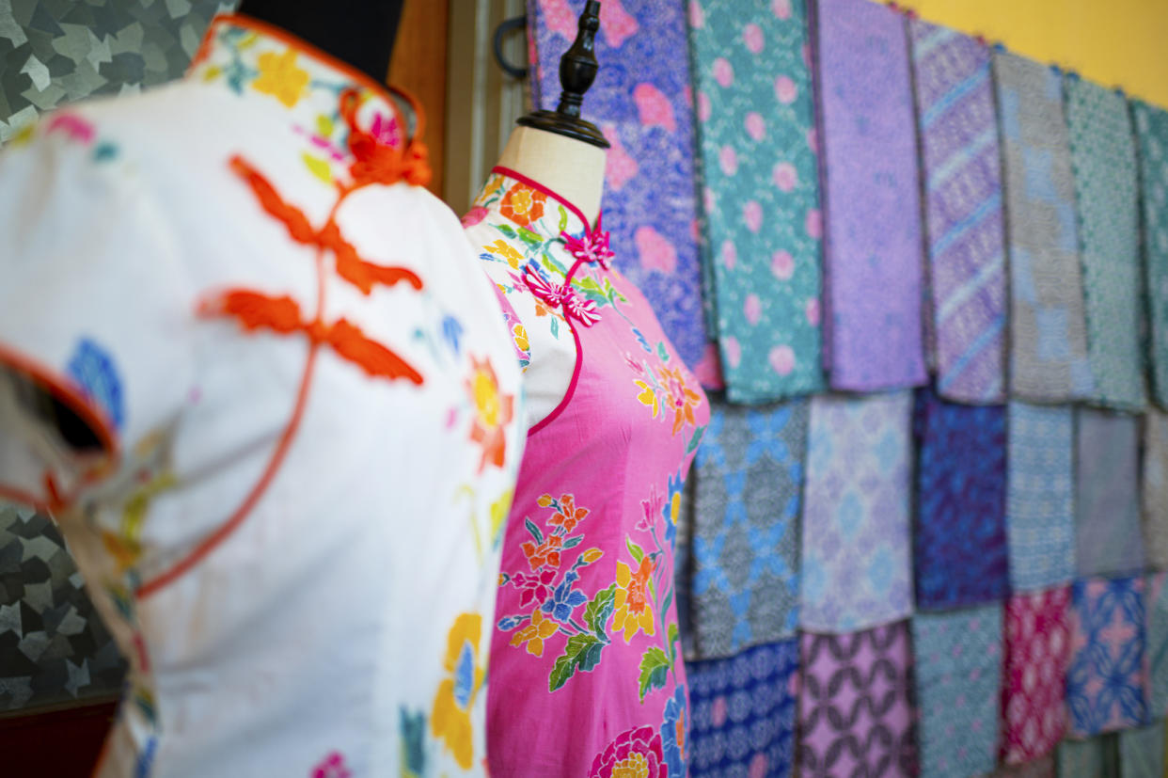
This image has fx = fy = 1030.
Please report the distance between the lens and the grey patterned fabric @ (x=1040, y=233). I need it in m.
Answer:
approx. 1.48 m
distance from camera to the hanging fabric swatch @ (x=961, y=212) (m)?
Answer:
approx. 1.39 m
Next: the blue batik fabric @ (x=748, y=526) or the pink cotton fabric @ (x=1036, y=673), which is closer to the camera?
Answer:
the blue batik fabric
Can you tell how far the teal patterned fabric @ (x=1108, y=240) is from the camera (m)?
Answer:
approx. 1.58 m
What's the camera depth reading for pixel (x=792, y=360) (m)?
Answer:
approx. 1.20 m
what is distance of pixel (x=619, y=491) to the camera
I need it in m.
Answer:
approx. 0.79 m
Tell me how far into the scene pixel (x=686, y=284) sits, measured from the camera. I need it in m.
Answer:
approx. 1.13 m
